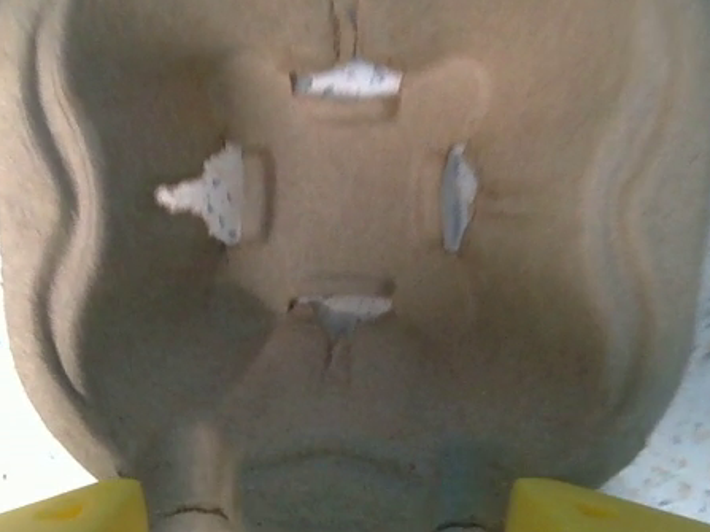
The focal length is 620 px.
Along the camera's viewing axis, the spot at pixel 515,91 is 11 centimetres out.
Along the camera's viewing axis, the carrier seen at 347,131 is 13 centimetres out.
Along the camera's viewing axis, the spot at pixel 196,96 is 12 centimetres out.
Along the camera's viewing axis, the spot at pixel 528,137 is 11 centimetres out.
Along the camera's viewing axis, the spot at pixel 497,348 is 12 centimetres out.
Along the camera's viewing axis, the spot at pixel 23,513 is 8 centimetres out.
